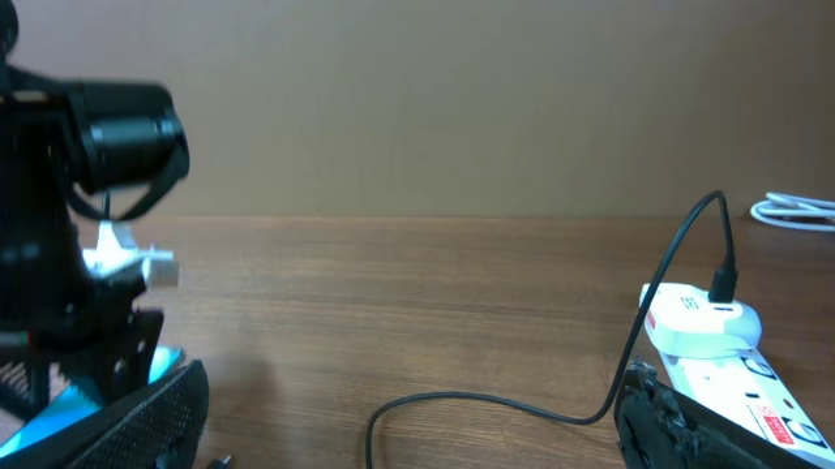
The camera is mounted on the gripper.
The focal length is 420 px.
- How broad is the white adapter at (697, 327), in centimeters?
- The white adapter at (697, 327): about 4.3 cm.
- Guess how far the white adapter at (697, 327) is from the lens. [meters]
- Roughly 0.300 m.
